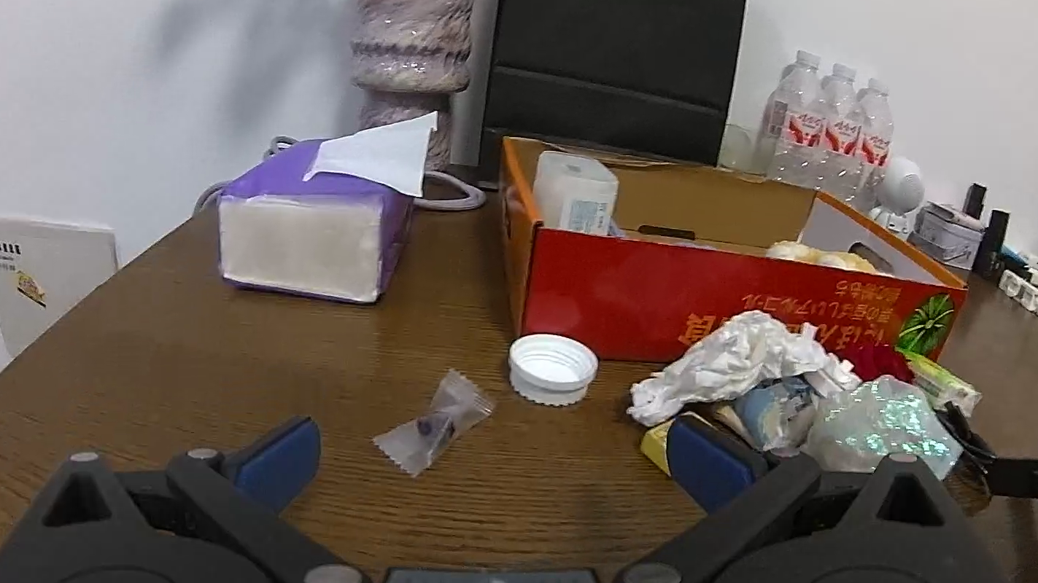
To place the white cap at (554, 368) at the purple tissue pack at (311, 232), the robot would have to move it horizontally to the left in the image.
Looking at the image, the purple tissue pack at (311, 232) is positioned relative to the black paper bag at (618, 36) in this vertical direction: down.
Carrying the purple tissue pack at (311, 232) to the black paper bag at (618, 36) means a horizontal move to the right in the frame.
To reach the red cardboard box at (680, 300), the purple tissue pack at (311, 232) would have to move horizontally in the image, toward the right.
toward the black paper bag at (618, 36), the camera-relative depth direction for the purple tissue pack at (311, 232): farther
